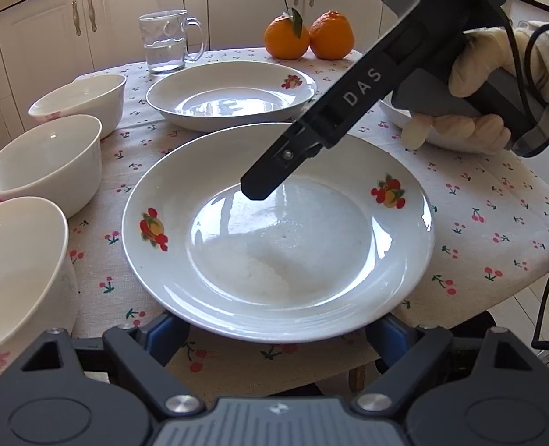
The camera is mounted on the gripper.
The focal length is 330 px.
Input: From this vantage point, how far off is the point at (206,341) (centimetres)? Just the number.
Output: 15.6
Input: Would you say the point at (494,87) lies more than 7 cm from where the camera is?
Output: yes
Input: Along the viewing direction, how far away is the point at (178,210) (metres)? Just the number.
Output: 0.199
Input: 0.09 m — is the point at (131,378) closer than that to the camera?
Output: yes
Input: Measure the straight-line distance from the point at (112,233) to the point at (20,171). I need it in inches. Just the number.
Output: 4.6
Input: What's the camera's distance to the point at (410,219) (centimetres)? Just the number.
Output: 18.2
